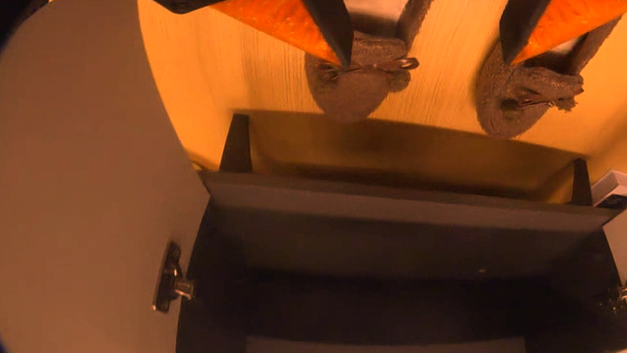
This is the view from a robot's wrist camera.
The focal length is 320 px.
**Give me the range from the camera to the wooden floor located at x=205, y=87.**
Around 34.3 cm

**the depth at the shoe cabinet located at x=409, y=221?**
Around 28.9 cm

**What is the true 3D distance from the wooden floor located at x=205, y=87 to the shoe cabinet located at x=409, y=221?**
Around 28.7 cm

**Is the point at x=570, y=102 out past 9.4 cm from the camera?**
Yes

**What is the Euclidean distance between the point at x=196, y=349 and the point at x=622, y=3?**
Around 39.2 cm

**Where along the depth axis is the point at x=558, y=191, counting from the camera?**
Around 37.2 cm

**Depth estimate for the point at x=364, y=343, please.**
Around 43.3 cm

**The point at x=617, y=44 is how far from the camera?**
Around 17.0 cm

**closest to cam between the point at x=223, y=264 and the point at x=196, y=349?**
The point at x=196, y=349

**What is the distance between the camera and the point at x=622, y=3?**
Around 4.7 cm

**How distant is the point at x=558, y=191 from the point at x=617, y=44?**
Around 29.2 cm

